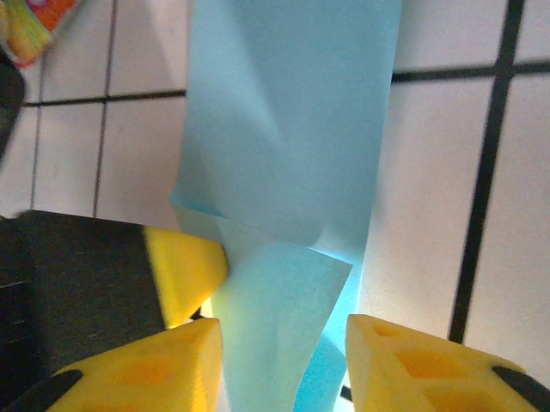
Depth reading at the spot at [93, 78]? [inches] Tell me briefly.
8.3 inches.
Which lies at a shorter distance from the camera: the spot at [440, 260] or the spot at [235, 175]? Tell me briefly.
That would be the spot at [440, 260].
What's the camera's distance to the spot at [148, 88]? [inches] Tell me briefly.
Its depth is about 6.9 inches.
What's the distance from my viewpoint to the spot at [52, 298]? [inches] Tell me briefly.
Approximately 3.7 inches.
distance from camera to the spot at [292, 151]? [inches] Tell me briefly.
4.8 inches, roughly.
